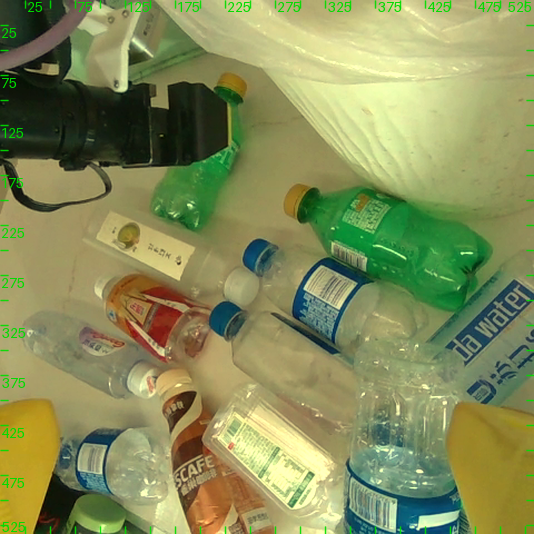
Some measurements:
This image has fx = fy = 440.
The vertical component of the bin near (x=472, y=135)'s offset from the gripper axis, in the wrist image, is 0.04 meters up.
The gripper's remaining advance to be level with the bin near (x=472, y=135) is 0.14 meters.
